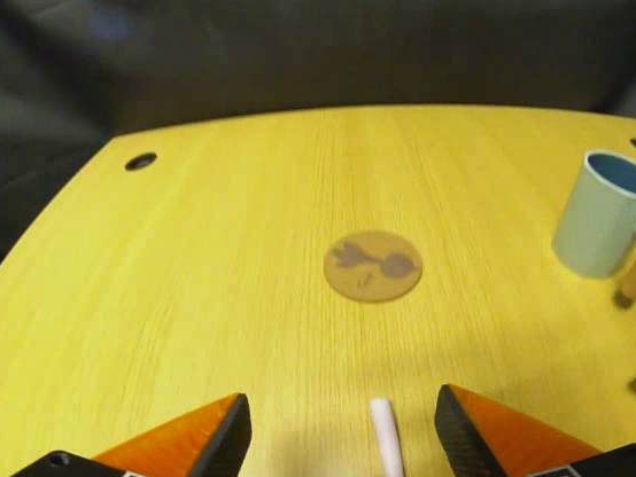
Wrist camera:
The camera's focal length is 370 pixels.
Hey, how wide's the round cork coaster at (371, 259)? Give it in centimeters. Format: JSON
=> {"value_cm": 7.2}
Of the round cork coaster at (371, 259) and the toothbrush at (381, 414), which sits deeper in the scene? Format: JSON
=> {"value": "round cork coaster"}
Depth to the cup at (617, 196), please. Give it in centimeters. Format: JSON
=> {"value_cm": 18.8}
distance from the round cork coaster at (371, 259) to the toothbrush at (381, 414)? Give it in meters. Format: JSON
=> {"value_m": 0.133}
